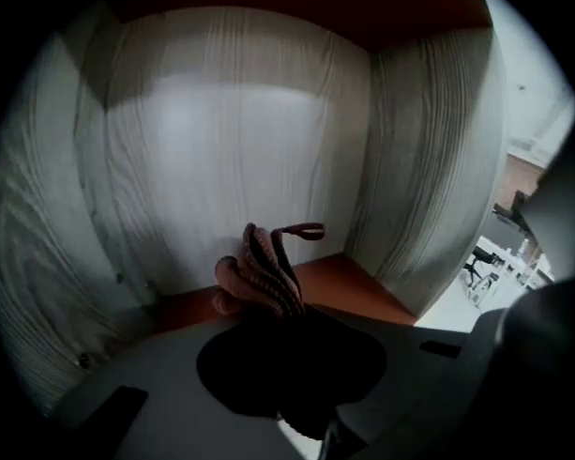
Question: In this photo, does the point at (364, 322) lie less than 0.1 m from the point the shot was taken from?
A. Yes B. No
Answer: A

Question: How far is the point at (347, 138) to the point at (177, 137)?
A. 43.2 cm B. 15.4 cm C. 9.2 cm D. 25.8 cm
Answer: B

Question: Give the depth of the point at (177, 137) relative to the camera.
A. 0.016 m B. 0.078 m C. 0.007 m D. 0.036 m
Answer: B

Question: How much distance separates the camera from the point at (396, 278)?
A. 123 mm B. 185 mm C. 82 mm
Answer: A

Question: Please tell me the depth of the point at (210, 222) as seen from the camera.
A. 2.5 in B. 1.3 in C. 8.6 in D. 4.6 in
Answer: D

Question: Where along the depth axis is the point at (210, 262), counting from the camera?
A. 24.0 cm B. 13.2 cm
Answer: B

